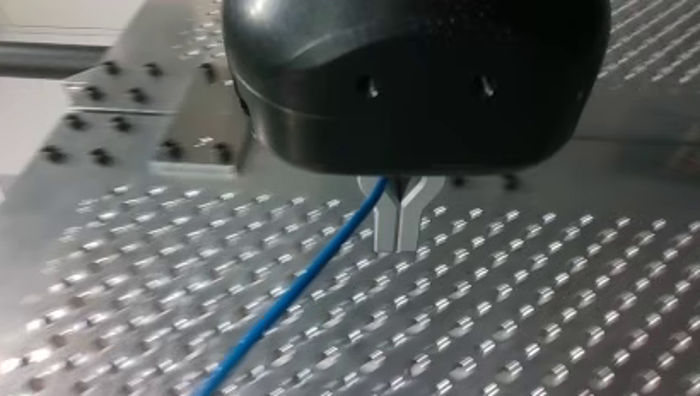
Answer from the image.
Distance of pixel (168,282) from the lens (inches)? 10.0 in
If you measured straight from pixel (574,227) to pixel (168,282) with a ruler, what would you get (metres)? 0.213 m
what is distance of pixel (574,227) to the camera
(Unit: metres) 0.280 m
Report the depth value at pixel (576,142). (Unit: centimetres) 32.7 cm
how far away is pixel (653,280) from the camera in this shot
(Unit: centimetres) 25.6 cm
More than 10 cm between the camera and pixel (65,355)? Yes
